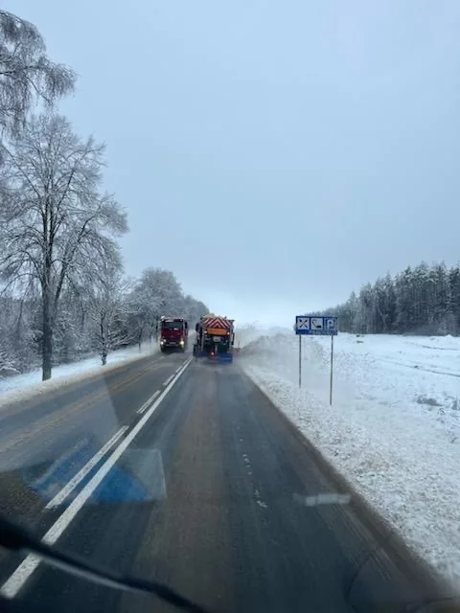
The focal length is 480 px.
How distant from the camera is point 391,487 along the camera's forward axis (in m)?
5.95

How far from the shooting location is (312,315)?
14930 mm

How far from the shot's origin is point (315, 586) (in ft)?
11.9

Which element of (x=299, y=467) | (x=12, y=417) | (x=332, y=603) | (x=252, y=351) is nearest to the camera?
(x=332, y=603)

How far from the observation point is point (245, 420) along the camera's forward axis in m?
10.8

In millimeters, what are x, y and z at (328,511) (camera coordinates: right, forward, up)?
(1066, 5258, -2230)

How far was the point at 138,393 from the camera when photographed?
15352mm

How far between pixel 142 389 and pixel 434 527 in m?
12.7

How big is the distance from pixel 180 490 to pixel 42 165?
17434 millimetres

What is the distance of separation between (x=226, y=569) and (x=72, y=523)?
1.68m

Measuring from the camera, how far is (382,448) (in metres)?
8.13

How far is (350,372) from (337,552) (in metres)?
21.5

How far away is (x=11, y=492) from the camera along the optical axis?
5.48 meters

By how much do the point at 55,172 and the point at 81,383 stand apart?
28.7 feet

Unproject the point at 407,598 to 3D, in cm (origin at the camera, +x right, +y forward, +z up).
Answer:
(129, 352, -212)

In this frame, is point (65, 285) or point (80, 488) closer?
point (80, 488)

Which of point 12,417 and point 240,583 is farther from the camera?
point 12,417

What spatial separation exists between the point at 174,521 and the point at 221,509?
0.61 metres

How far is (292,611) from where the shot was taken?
3.28m

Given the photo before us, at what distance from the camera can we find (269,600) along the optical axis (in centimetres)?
342

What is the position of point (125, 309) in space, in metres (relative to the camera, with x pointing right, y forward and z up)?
(-9.74, 44.97, -0.31)

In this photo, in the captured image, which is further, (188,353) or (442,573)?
(188,353)

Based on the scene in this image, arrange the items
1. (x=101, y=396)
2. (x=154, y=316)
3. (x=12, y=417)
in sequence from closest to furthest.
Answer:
(x=12, y=417), (x=101, y=396), (x=154, y=316)
